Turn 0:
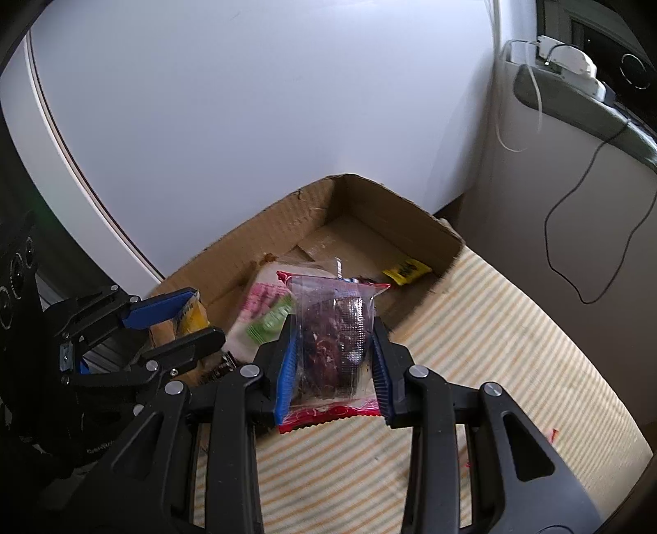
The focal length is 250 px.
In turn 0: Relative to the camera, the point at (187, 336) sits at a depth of 4.7 inches.
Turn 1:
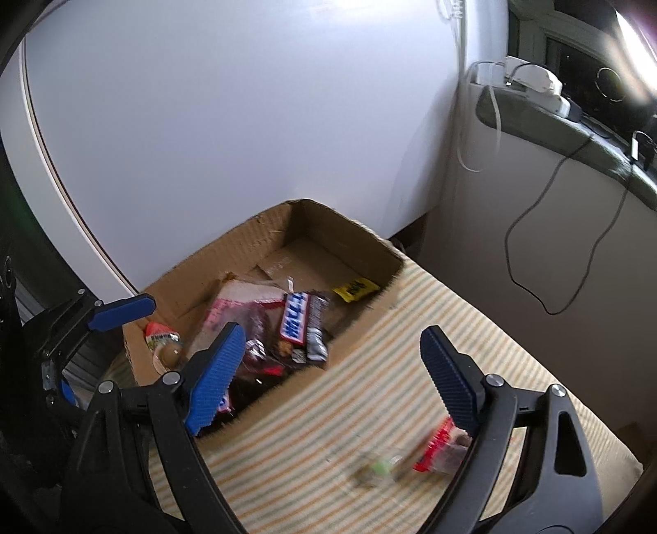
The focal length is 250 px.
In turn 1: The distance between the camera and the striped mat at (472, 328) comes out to 9.0 inches.
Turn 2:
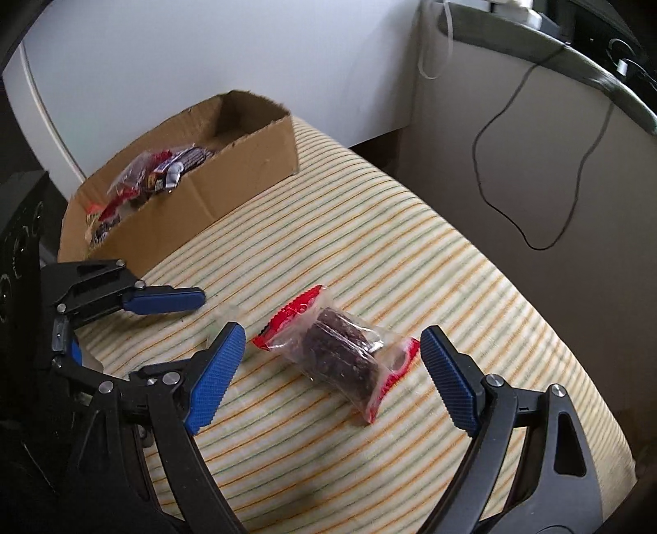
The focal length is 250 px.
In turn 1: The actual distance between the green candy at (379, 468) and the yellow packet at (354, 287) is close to 7.1 inches.
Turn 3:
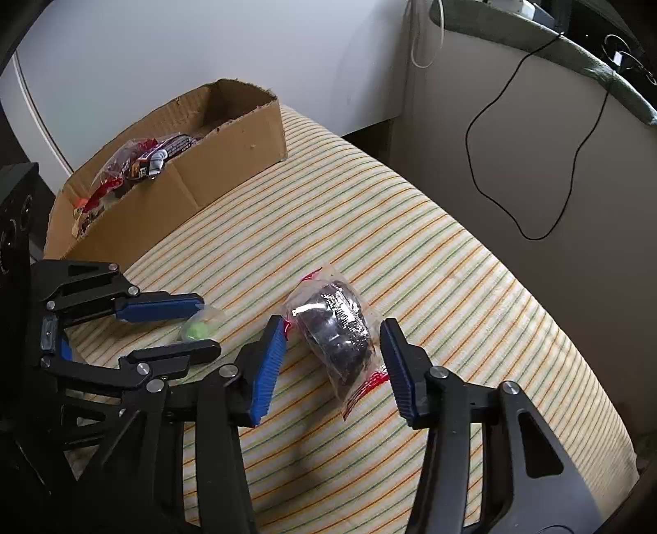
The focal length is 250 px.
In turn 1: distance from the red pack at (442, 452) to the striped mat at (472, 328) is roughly 5.2 inches
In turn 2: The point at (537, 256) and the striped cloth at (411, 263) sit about 15.8 inches from each other.
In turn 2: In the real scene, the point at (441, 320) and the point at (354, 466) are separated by 4.1 inches, point to point.
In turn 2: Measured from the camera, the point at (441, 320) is 5.8 inches away.
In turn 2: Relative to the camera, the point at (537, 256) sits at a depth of 14.6 inches.
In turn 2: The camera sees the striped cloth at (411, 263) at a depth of 6.7 inches.
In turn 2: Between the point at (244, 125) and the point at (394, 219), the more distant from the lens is the point at (244, 125).
